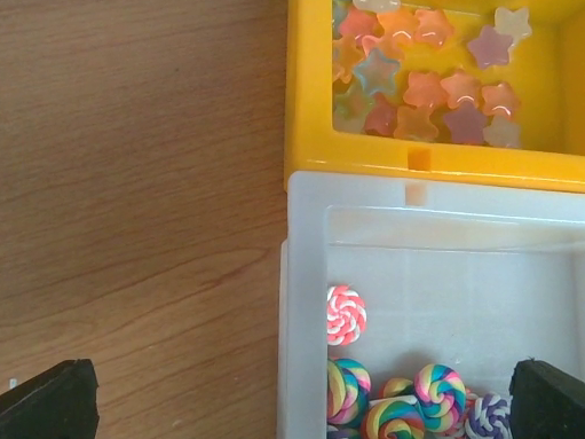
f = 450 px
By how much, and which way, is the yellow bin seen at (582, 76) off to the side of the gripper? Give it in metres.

right: 0.137

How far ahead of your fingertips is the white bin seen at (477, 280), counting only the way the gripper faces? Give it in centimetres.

10.7

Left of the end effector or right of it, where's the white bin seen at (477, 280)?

right

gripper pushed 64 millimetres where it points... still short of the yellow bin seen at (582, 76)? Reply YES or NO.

YES

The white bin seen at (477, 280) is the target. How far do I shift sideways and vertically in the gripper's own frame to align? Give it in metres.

right: 0.081 and down: 0.038

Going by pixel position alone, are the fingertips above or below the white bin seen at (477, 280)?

below

